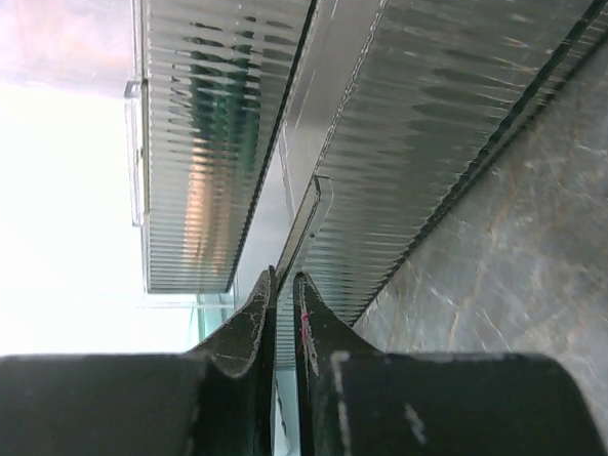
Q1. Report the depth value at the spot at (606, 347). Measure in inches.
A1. Estimated at 5.6 inches.

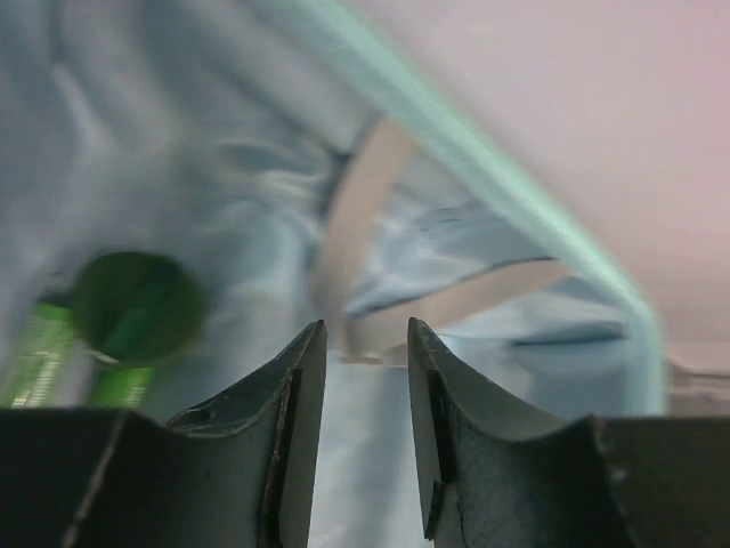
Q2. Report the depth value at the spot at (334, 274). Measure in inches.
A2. Estimated at 8.8 inches.

